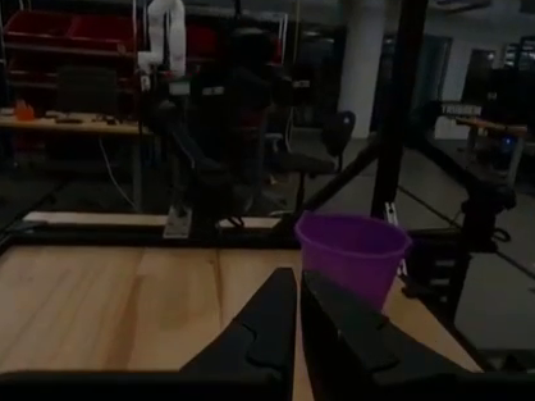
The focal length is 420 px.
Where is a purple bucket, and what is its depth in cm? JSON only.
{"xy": [361, 270], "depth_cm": 53.1}
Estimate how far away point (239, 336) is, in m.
0.068
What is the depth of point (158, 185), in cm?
360.1
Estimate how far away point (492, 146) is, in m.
4.902
